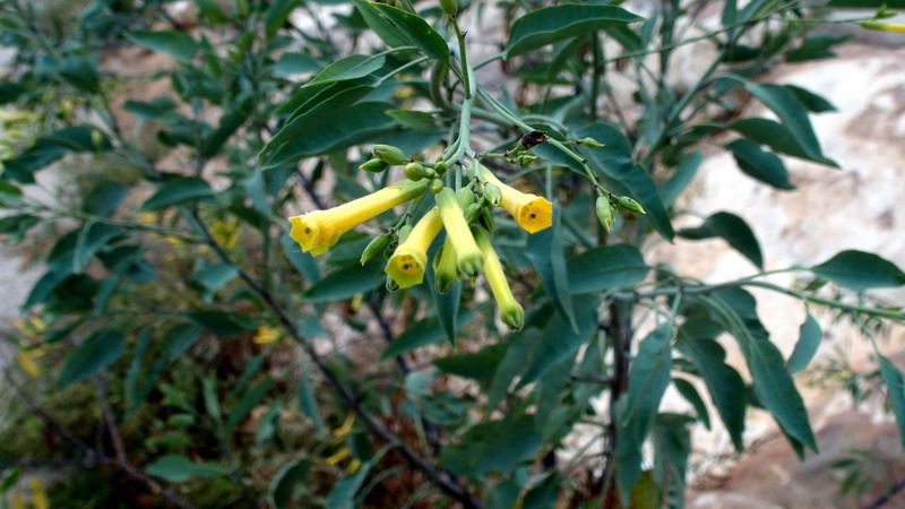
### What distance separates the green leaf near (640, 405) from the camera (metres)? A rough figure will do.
about 0.27 m

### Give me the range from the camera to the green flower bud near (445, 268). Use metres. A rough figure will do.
about 0.19 m

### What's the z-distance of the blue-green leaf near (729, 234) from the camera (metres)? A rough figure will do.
about 0.33 m

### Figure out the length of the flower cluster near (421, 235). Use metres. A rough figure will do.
about 0.06 m

